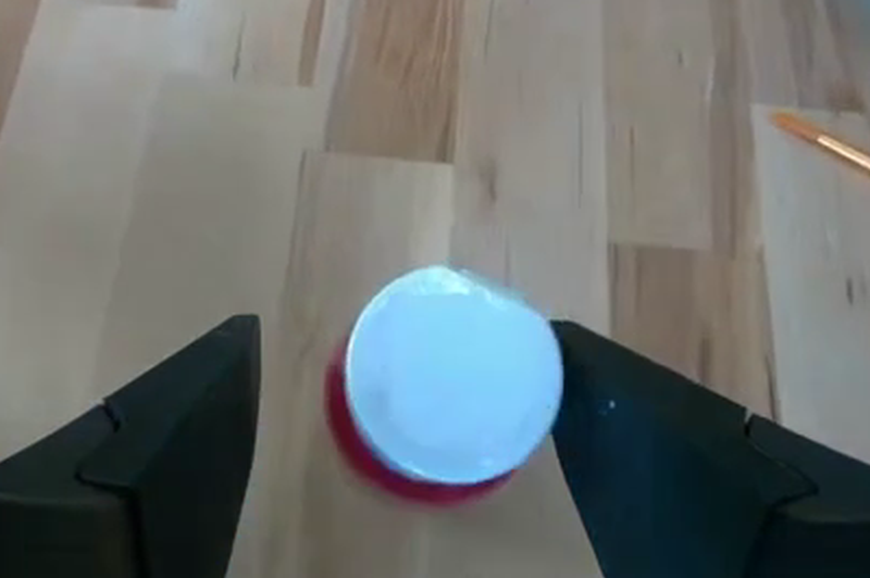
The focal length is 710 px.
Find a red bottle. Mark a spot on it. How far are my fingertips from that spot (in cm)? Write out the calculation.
Where the fingertips would meet: at (407, 363), depth ≈ 11.0 cm
Red bottle: at (444, 385), depth ≈ 8.7 cm
Ahead = object depth − fingertip depth = 8.7 − 11.0 = -2.3 cm
Right of the fingertips ≈ 0.3 cm
Down from the fingertips ≈ -0.1 cm
Total distance = √(ahead² + right² + down²) = √((-2.3)² + 0.3² + (-0.1)²) = 2.3 cm
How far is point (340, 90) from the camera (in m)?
0.214
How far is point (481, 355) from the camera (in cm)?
8.8
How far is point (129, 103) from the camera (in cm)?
21.2
